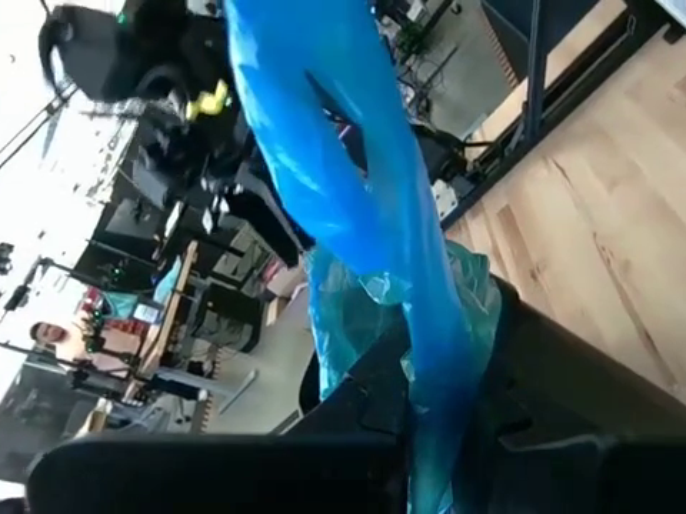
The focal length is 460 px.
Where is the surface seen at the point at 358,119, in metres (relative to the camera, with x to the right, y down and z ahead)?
(0.003, -0.026, 0.086)

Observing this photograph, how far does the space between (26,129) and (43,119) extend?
16.4cm

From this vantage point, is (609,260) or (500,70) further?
(500,70)

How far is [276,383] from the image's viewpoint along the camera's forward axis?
138.02 inches

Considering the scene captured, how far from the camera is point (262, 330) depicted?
14.204ft

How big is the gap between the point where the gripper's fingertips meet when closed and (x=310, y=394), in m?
0.35

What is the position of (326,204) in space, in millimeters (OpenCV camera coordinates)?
(-3, -10, 87)

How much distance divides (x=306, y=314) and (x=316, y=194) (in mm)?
3099

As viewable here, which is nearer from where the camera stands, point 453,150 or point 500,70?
point 453,150

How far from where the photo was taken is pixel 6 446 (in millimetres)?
4106

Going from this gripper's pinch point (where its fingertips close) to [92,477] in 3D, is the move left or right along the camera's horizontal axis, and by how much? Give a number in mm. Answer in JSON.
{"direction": "left", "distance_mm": 36}

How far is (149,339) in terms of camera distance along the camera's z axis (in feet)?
12.44

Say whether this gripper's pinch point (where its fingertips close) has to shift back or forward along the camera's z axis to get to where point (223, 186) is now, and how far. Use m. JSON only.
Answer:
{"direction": "forward", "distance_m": 0.279}

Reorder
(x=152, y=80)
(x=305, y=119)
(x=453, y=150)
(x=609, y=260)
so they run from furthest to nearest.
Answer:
(x=453, y=150) > (x=609, y=260) > (x=152, y=80) > (x=305, y=119)

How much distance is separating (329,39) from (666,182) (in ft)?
1.87

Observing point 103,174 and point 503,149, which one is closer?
point 503,149

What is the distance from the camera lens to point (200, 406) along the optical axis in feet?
15.28

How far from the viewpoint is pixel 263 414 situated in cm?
346.6

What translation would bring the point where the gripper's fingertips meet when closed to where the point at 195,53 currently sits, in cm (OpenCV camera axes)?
(-13.3, -18.0, 26.2)

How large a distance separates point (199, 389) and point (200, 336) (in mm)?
532

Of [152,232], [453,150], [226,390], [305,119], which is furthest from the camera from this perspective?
[152,232]

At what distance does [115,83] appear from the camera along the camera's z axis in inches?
12.66

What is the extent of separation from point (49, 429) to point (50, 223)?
185.9 cm

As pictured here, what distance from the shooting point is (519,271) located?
0.66 metres

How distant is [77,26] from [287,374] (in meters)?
3.25

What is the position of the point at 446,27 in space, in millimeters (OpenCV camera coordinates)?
(771, -1702, 3384)

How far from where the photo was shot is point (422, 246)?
0.09 metres
